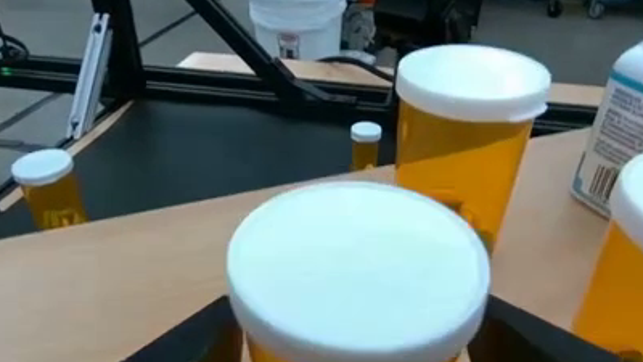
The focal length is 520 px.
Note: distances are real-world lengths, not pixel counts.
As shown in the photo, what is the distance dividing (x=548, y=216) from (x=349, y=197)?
0.140 m

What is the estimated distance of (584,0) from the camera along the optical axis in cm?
366.8

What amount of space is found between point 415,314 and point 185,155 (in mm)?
495

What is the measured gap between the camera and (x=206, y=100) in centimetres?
65.4

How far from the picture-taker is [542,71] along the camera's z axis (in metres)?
0.163

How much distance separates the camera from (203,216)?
213 millimetres

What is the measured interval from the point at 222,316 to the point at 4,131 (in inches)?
111.55

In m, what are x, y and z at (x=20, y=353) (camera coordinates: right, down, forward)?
(-0.092, 0.053, 0.152)

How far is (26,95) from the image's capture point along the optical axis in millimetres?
2855

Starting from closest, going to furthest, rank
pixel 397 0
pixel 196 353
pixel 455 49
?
1. pixel 196 353
2. pixel 455 49
3. pixel 397 0

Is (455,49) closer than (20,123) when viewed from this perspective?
Yes

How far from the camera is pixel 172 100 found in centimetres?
66.8

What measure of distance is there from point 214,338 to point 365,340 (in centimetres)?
2.4

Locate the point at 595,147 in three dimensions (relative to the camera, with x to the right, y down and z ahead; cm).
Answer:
(10.7, -1.3, 20.9)

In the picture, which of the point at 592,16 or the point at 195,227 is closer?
the point at 195,227

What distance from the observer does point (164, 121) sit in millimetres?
620

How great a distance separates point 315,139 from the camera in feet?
1.902

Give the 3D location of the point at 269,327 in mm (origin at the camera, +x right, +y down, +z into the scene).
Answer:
(-8, 23, 81)

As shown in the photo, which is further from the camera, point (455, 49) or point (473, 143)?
point (455, 49)

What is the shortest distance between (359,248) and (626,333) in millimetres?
68

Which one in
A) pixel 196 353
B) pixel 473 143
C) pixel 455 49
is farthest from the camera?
pixel 455 49

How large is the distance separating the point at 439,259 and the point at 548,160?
0.188m

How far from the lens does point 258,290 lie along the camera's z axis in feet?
0.282
